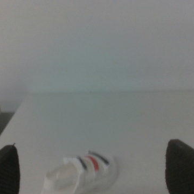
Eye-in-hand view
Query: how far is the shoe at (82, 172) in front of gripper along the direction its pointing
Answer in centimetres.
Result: 17.5 cm
